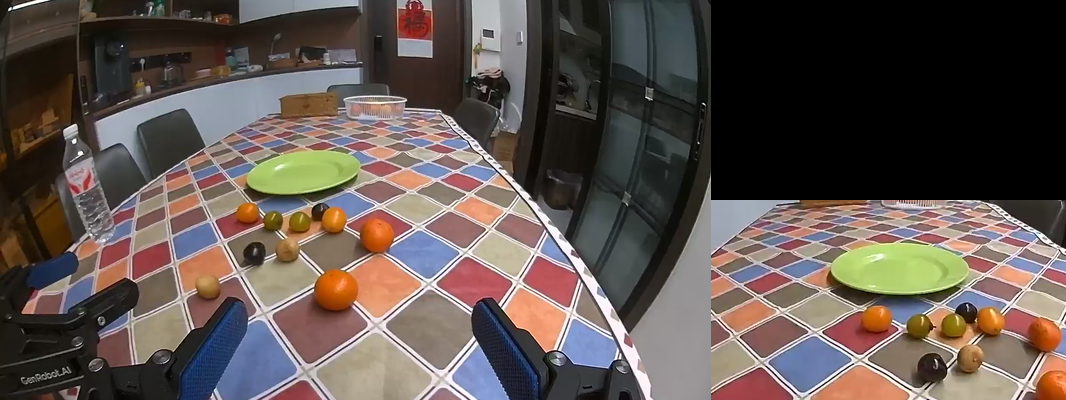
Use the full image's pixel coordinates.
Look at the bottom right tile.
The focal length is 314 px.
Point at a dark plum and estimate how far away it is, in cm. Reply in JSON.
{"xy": [932, 368], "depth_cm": 28.0}
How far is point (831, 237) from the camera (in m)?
0.70
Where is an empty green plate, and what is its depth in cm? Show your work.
Location: (899, 268)
Opposite edges: (829, 269), (969, 269)
Apparent span = 969 - 829 = 140 px
Actual span ≈ 21.9 cm
Distance = focal length · actual span / apparent span = 314 · 21.9 / 140 = 49.1 cm
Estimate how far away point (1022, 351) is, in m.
0.33
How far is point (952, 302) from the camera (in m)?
0.42
